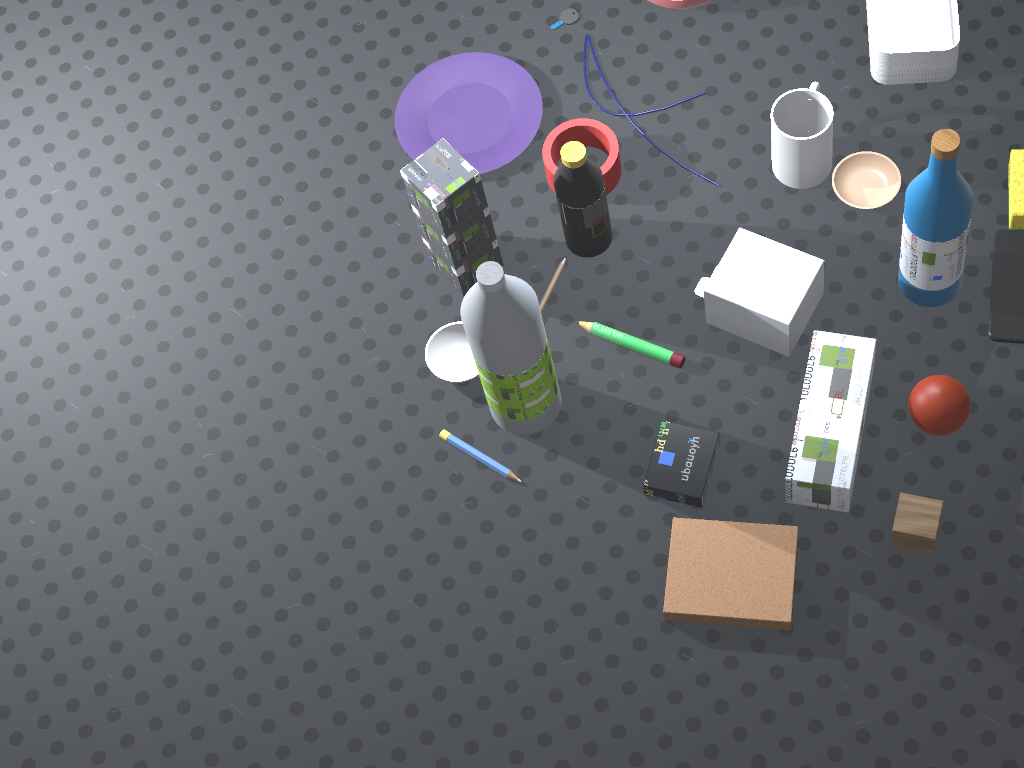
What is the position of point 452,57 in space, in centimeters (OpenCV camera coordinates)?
(-8.0, -43.7, 260.4)

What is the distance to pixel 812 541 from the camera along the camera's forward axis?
7.340 ft

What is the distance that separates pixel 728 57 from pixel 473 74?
33.9 centimetres

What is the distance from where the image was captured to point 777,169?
244.8 centimetres

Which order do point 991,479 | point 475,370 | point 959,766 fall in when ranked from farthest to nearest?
point 475,370
point 991,479
point 959,766

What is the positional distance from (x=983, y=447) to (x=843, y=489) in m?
0.193

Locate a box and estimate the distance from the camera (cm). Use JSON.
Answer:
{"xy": [731, 573], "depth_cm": 220.4}

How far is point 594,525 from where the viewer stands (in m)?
2.282

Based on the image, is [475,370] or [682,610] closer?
[682,610]

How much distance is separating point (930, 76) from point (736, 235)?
373mm

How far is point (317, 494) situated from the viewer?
2348 millimetres

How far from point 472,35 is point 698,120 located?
0.342m

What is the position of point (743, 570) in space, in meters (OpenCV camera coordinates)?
(0.262, 0.211, 2.204)

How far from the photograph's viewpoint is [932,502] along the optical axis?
218.7 cm

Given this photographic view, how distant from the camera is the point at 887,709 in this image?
213.6 centimetres

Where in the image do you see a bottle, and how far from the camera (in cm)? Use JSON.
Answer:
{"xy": [582, 202], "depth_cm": 233.8}

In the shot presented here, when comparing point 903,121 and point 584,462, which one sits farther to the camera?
point 903,121

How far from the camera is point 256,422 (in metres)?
2.405

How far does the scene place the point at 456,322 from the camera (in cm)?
240.1
